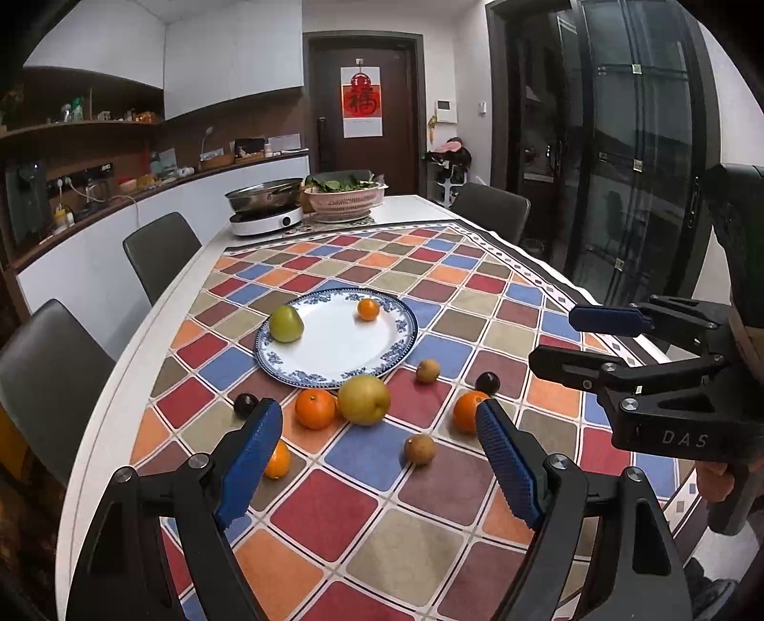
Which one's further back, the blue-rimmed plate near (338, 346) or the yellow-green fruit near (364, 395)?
the blue-rimmed plate
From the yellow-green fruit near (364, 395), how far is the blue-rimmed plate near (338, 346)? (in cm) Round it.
approx. 13 centimetres
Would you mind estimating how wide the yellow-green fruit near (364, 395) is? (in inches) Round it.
approx. 2 inches
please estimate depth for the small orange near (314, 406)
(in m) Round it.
approx. 0.26 metres
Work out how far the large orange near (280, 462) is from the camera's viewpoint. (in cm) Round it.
approx. 22 centimetres
